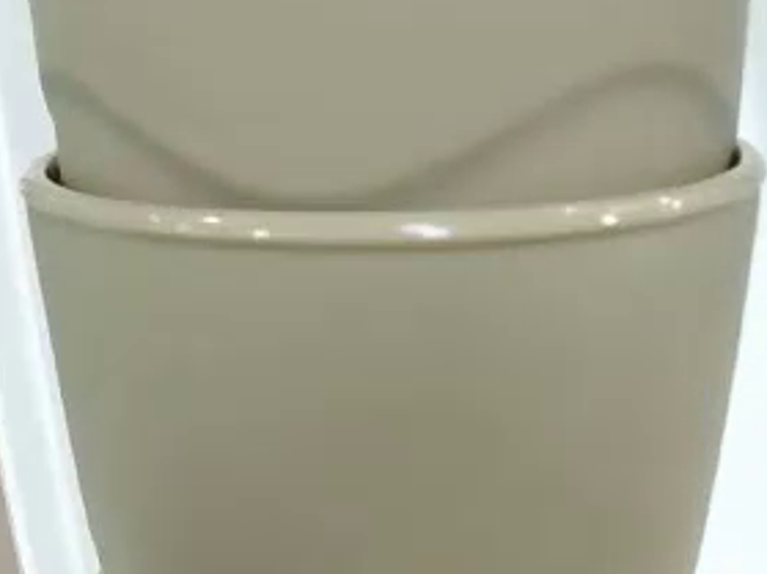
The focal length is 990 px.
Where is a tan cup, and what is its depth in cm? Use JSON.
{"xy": [394, 451], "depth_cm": 7.2}
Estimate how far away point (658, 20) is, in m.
0.07
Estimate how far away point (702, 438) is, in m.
0.08
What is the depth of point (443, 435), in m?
0.07
